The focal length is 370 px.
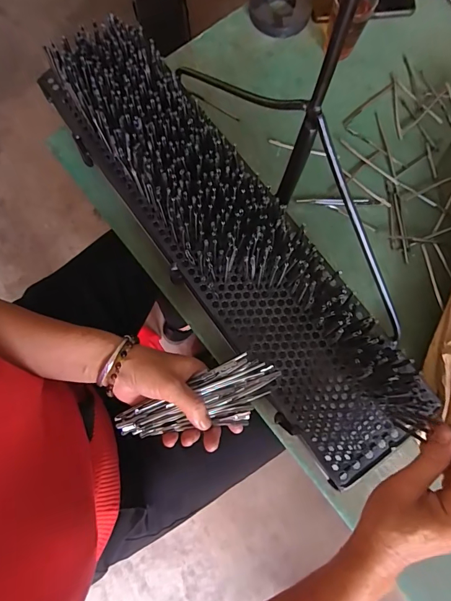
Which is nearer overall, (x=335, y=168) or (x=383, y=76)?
(x=335, y=168)

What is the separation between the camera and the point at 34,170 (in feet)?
3.969

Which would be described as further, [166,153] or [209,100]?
[209,100]

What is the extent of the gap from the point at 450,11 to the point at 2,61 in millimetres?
1430

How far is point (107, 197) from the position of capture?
51.7 centimetres

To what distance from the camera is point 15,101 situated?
126.9 centimetres

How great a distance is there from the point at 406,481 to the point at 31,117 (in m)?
1.434

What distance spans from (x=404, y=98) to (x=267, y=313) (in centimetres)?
42.1

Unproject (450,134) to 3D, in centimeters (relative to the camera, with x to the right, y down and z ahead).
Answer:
(33.6, -24.8, 55.1)

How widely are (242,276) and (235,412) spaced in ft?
0.490

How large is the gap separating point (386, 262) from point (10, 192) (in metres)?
1.217

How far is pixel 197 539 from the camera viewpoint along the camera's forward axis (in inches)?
39.90

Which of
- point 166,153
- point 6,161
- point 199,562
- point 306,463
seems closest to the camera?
point 166,153

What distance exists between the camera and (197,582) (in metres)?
0.978

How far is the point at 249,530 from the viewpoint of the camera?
3.249 ft

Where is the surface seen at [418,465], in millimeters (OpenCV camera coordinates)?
(157, 134, 305)

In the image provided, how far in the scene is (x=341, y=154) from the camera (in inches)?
21.14

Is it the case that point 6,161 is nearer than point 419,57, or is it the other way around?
point 419,57

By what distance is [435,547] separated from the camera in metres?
0.284

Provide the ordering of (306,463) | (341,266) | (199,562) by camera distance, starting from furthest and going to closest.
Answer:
1. (199,562)
2. (341,266)
3. (306,463)

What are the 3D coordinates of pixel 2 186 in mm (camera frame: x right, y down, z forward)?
(-746, -384, 1215)

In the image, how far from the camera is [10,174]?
121.6 cm

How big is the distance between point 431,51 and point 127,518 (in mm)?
795
